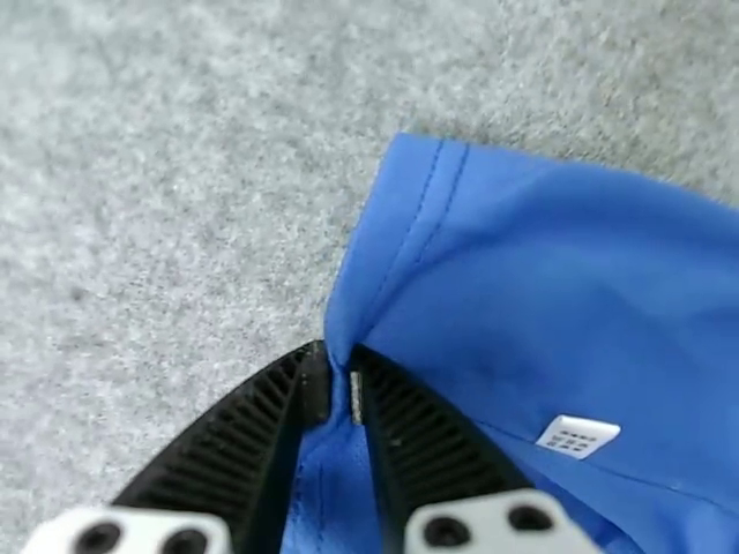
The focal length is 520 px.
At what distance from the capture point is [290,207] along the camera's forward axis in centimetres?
13.5

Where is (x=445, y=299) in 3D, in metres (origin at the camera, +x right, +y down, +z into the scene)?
(0.024, 0.008, 0.140)

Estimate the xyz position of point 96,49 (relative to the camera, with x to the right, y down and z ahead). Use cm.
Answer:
(-5.9, -5.1, 12.1)

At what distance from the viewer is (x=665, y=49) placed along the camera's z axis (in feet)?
0.42

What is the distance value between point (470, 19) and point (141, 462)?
152mm

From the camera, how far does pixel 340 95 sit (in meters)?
0.13

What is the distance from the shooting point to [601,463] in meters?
0.15

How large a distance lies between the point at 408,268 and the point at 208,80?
66mm

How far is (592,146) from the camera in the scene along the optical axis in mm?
135

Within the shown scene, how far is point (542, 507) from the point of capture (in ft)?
0.25

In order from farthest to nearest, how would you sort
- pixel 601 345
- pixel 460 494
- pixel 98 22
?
pixel 601 345
pixel 98 22
pixel 460 494

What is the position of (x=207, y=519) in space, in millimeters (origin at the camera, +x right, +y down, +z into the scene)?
(-20, 34, 73)

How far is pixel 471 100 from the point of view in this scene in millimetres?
130

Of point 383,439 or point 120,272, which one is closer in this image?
point 383,439

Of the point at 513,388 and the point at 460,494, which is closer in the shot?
the point at 460,494

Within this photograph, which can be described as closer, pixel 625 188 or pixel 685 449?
pixel 625 188

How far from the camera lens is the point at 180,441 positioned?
0.09 meters

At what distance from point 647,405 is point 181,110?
146 millimetres

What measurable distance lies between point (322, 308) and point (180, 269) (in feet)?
0.13

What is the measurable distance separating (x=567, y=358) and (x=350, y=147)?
8.2 cm

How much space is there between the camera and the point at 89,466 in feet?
0.52

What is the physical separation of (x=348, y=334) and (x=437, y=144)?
0.171 ft

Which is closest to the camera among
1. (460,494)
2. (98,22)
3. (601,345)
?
(460,494)
